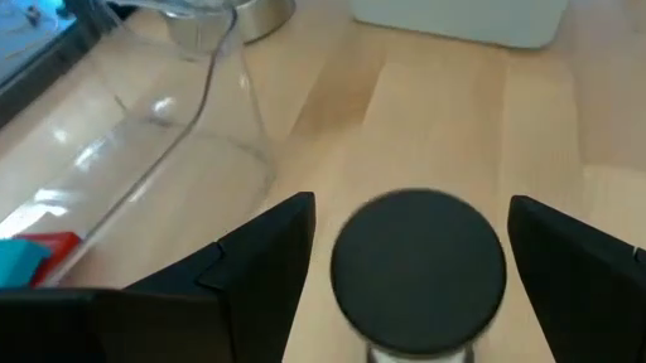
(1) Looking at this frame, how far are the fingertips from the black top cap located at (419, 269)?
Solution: That's about 1.5 cm.
